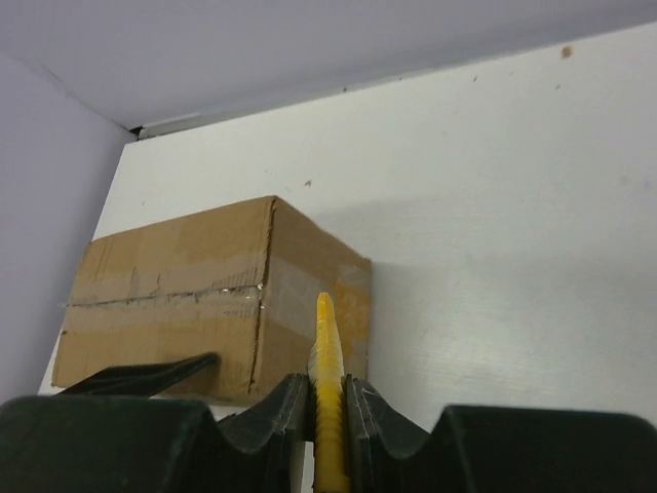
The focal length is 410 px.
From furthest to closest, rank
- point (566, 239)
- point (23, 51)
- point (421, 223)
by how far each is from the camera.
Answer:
1. point (23, 51)
2. point (421, 223)
3. point (566, 239)

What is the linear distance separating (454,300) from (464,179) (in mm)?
114

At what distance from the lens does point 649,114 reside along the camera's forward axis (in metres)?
0.315

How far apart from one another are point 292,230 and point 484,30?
29.8 cm

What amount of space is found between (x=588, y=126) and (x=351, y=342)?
270 mm

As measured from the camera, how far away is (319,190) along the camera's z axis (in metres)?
0.459

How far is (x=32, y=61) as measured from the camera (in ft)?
1.876

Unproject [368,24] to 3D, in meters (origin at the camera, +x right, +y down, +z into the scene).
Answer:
(0.046, -0.243, 0.442)

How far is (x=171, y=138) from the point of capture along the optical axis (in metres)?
0.620

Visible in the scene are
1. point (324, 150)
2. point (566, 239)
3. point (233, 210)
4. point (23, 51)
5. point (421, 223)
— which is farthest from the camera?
point (23, 51)

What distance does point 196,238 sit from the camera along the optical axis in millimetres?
285

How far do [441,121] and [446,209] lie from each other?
91 mm

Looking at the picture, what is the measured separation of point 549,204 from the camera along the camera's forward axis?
1.109 ft

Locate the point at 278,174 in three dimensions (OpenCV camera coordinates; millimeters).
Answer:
(-58, -87, 495)

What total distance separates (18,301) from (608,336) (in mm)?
713

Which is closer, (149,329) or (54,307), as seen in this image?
(149,329)

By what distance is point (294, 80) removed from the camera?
20.48 inches

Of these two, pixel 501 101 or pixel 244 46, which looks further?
pixel 244 46

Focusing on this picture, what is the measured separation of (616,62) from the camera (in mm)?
334

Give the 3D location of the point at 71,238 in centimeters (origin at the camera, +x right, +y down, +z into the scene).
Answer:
(-40.6, -1.0, 63.7)

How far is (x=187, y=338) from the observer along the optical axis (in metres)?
0.269

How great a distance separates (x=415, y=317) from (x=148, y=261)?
0.236m

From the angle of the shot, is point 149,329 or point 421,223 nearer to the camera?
point 149,329
